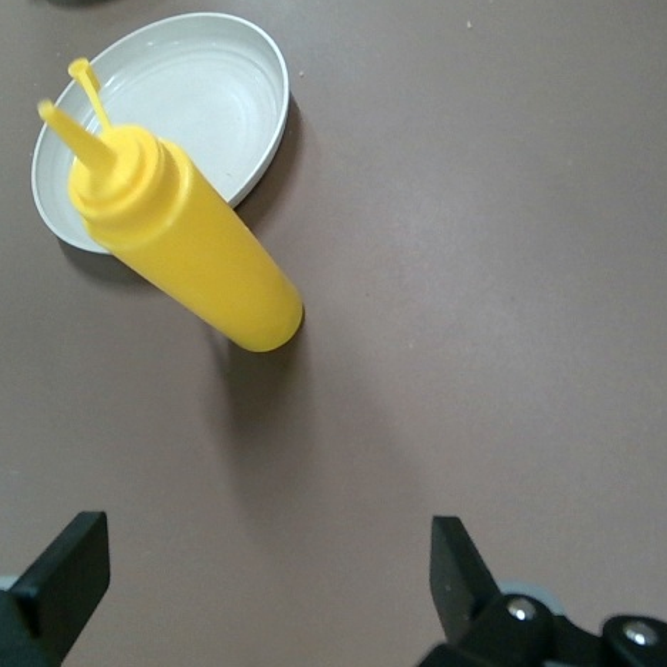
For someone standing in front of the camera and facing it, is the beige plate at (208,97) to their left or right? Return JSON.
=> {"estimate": "right"}
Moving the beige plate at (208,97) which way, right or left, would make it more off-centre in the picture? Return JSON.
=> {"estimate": "left"}
